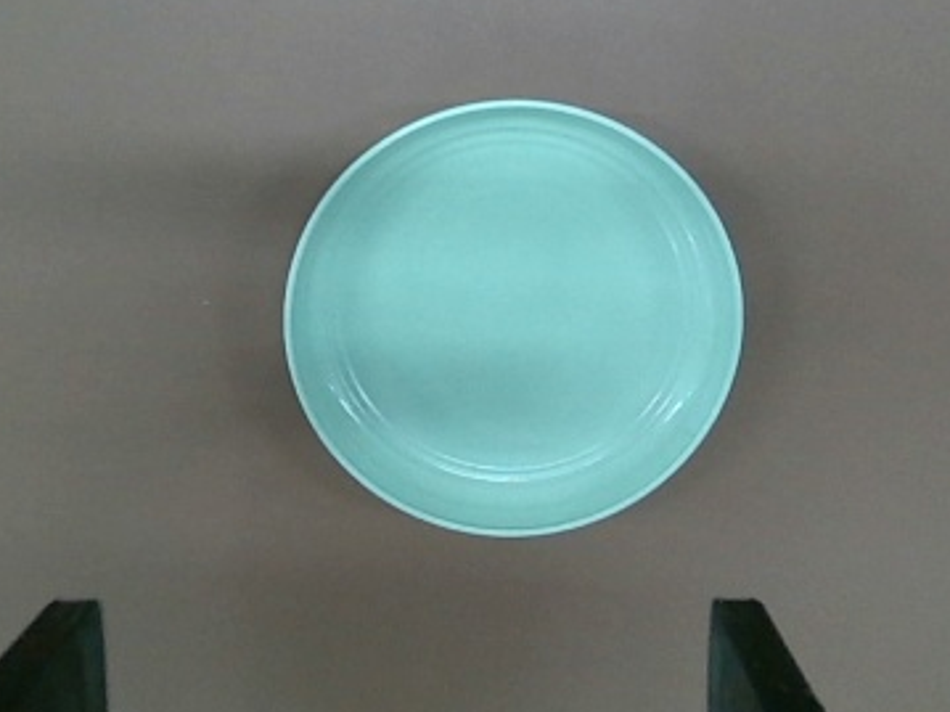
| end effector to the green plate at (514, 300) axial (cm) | 30 |
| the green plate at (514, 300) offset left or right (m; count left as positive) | -0.03 |
